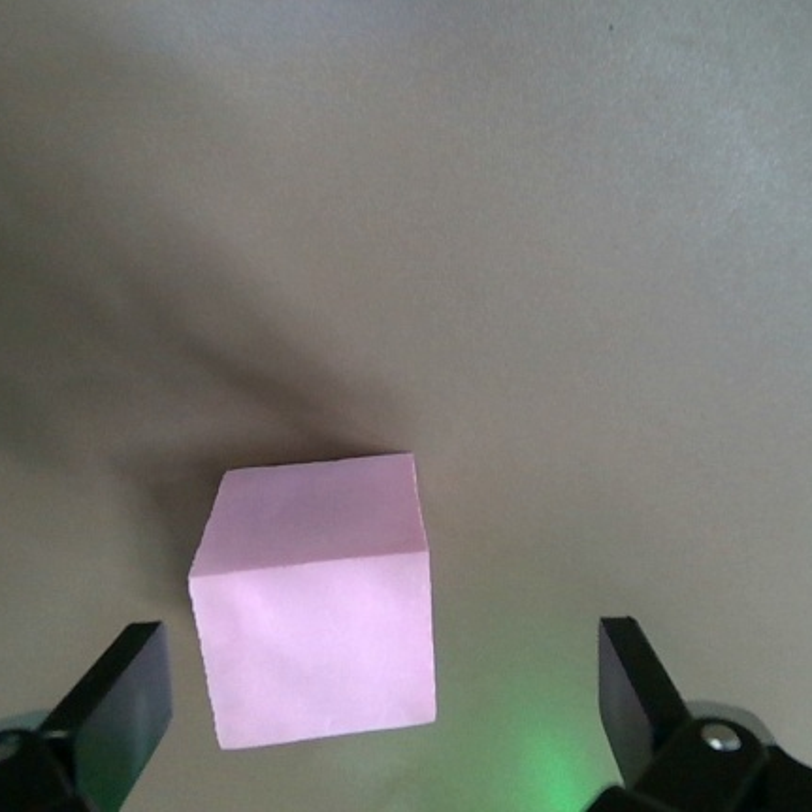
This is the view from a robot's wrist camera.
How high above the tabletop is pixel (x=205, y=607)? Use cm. It's 5.7cm up.
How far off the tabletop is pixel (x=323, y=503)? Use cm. Its height is 2.7cm.
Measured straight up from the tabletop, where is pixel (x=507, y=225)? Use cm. Its height is 0.0cm.
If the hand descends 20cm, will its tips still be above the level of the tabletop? Nope
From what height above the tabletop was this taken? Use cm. It's 21.4cm up.
